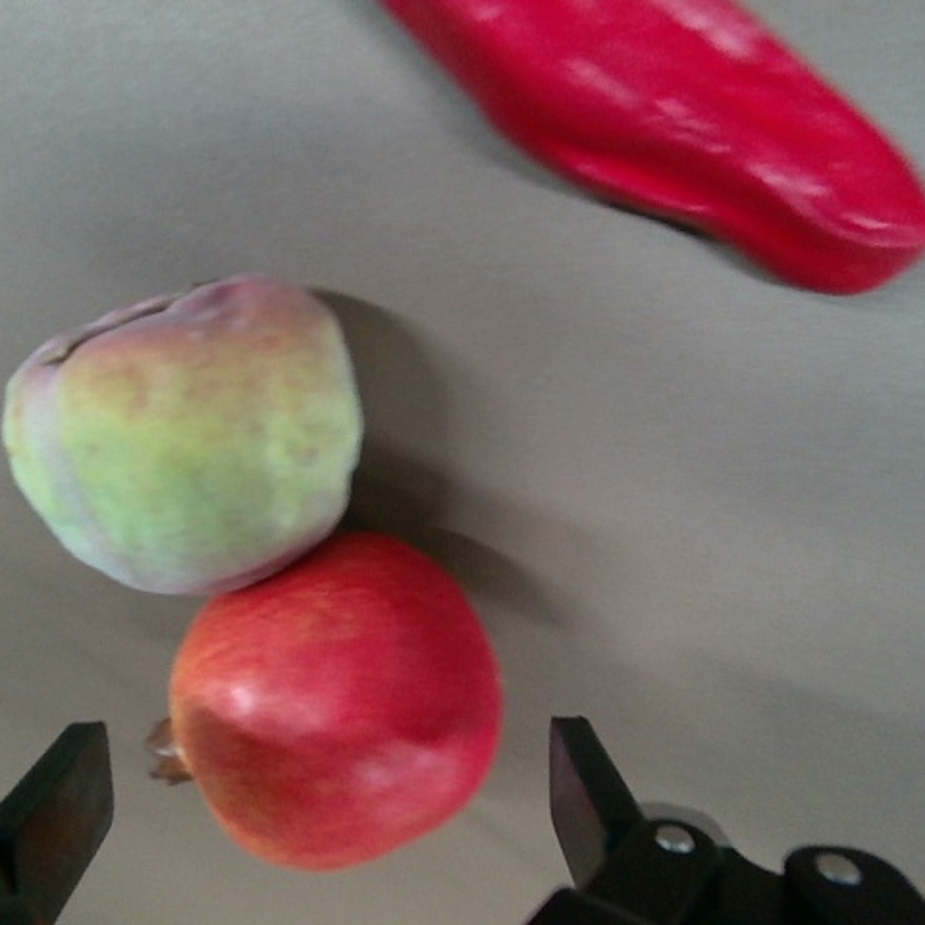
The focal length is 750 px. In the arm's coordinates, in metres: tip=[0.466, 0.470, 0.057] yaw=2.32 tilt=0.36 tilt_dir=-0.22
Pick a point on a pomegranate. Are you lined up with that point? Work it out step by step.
Pomegranate: at (334, 723)
Spot straight below the gripper: (331, 736)
Error right in the picture ≈ 0.004 m
Error up in the picture ≈ 0.010 m
Picture right, in the arm's axes = (cos(yaw), sin(yaw)) = (cos(2.32), sin(2.32)) = (-0.681, 0.732)
Picture up, in the arm's axes = (-sin(yaw), cos(yaw)) = (-0.732, -0.681)
Move = error right · picture right + error up · picture up = 0.004 · (-0.681, 0.732) + 0.010 · (-0.732, -0.681) = (-0.010, -0.004) m
New position = tip + move = (0.466, 0.470) + (-0.010, -0.004) = (0.456, 0.466) m
Distance to move = √((-0.010)² + (-0.004)²) = 0.011 m
Lined up (within 0.02 m)? 0.011 < 0.02, so yes
